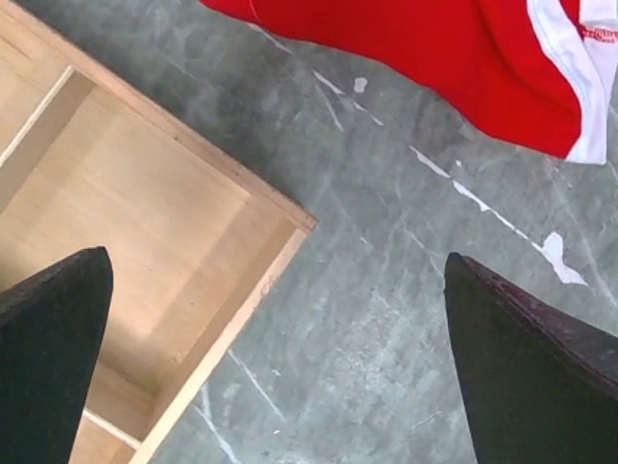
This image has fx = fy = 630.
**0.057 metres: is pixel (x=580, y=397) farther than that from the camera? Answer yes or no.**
Yes.

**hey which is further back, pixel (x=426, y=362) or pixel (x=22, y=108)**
Pixel (x=426, y=362).

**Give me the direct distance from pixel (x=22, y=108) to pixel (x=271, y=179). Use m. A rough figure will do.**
~0.11 metres.

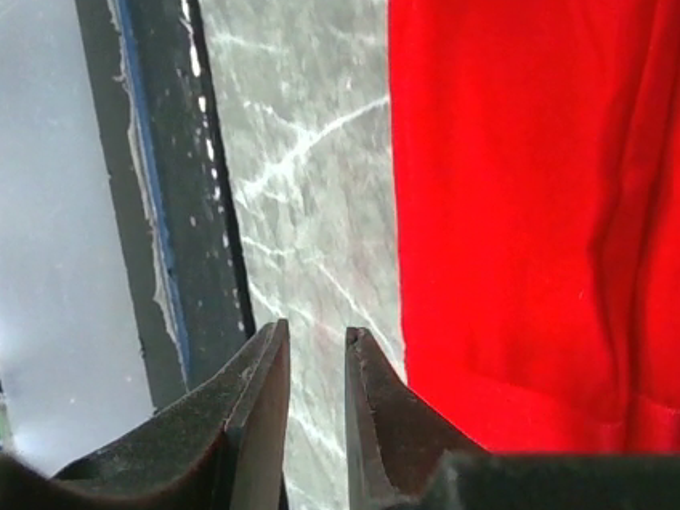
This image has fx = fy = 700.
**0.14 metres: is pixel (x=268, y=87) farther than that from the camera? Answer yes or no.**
Yes.

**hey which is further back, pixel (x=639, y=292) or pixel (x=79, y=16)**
Pixel (x=79, y=16).

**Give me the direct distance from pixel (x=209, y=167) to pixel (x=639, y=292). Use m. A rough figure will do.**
~0.22 metres.

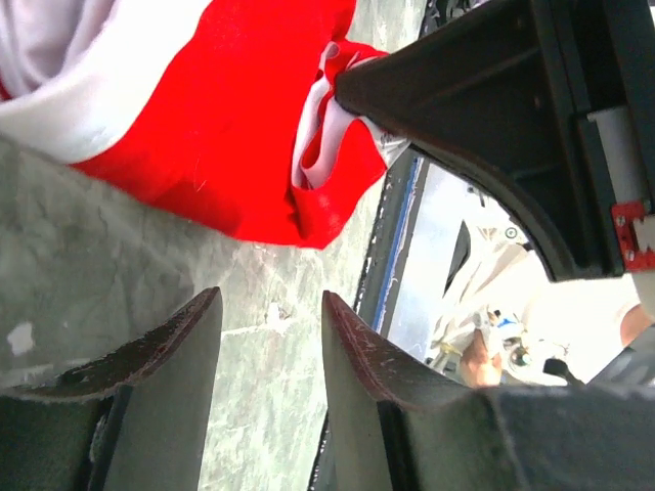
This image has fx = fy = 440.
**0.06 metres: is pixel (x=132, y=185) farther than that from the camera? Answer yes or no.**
Yes.

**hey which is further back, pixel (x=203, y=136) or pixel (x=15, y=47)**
Pixel (x=203, y=136).

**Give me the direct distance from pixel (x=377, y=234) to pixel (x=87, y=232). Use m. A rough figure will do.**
~0.26 metres.

